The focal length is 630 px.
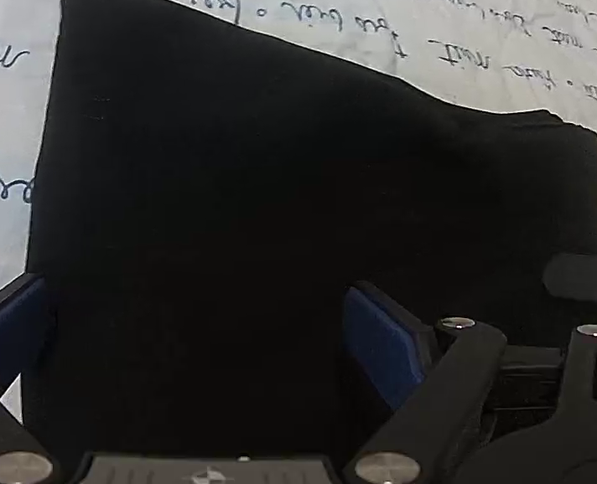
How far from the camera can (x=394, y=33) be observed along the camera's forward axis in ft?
1.147

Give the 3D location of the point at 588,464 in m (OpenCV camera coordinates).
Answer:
(0.034, 0.026, 0.063)

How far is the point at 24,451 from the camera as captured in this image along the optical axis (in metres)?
0.062

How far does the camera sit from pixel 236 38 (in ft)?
0.830

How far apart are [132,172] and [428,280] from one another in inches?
4.46

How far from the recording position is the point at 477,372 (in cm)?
9.0

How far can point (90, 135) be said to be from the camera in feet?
0.665

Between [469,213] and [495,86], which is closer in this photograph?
[469,213]

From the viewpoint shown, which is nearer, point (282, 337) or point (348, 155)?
point (282, 337)

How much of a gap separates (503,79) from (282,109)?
193 millimetres

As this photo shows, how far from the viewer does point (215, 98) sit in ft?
0.759

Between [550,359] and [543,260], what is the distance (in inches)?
6.90

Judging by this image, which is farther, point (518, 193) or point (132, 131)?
point (518, 193)

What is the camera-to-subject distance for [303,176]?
231mm

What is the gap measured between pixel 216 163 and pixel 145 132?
27 mm

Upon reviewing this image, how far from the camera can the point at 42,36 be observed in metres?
0.242

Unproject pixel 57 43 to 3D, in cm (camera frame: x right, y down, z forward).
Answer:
(-9.6, -7.9, 22.7)
